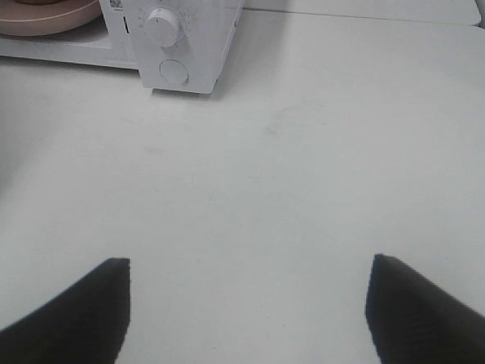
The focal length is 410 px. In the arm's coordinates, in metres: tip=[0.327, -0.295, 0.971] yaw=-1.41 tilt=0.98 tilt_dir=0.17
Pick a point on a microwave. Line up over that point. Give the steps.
Microwave: at (187, 40)
Going straight down, the gripper lands: below the image
Gap right in the image ~ -0.064 m
Gap up in the image ~ 0.354 m
Image right, in the arm's axes = (cos(yaw), sin(yaw)) = (cos(-1.41), sin(-1.41)) = (0.160, -0.987)
Image up, in the arm's axes = (-sin(yaw), cos(yaw)) = (0.987, 0.160)
Move = gap right * image right + gap up * image up = -0.064 * (0.160, -0.987) + 0.354 * (0.987, 0.160) = (0.339, 0.120) m
Target = tip + move = (0.327, -0.295) + (0.339, 0.120) = (0.666, -0.175) m
Distance to move = sqrt(0.339**2 + 0.120**2) = 0.360 m
Lined up before moving (within 0.02 m)? 0.360 >= 0.02, so no
